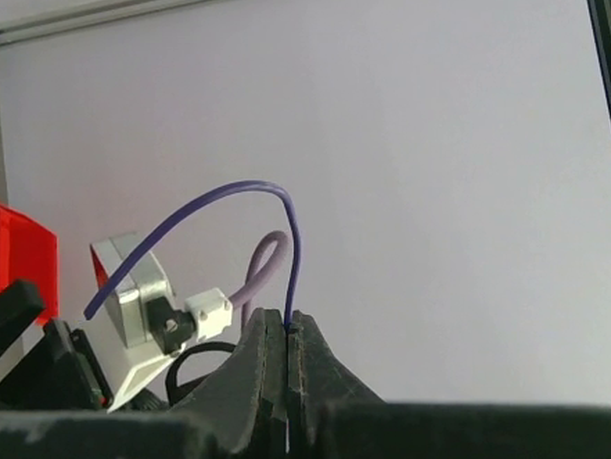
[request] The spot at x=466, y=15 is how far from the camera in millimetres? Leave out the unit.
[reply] 850
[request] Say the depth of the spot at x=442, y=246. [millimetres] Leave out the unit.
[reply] 819
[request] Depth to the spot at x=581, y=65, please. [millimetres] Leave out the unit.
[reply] 826
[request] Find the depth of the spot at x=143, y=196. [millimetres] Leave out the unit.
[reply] 869
